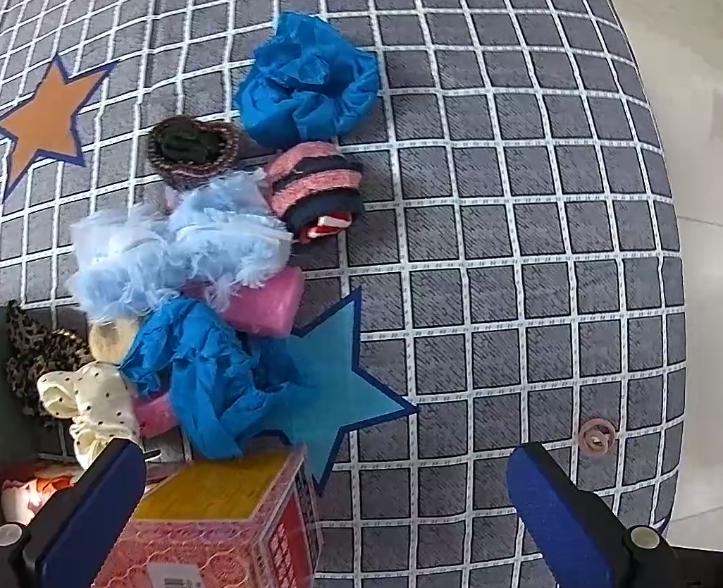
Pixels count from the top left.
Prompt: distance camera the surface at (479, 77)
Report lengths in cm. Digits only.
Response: 30.2

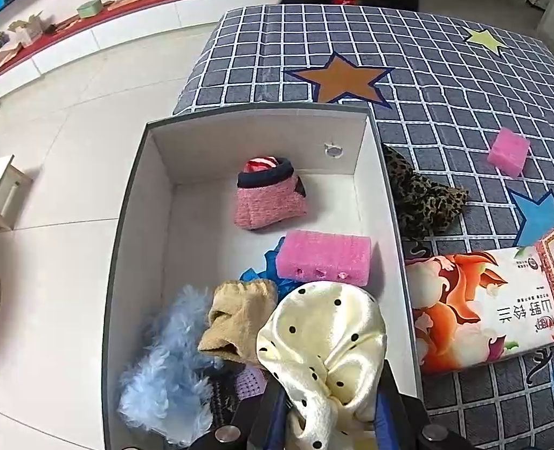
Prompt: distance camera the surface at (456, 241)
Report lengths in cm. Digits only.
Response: 30.5

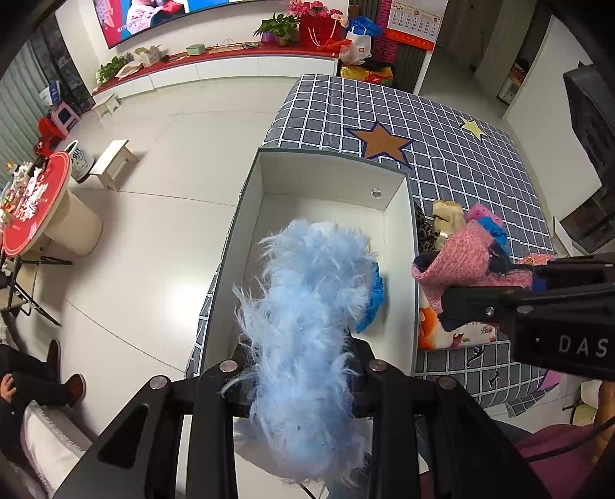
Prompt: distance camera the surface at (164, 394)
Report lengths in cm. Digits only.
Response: 5.9

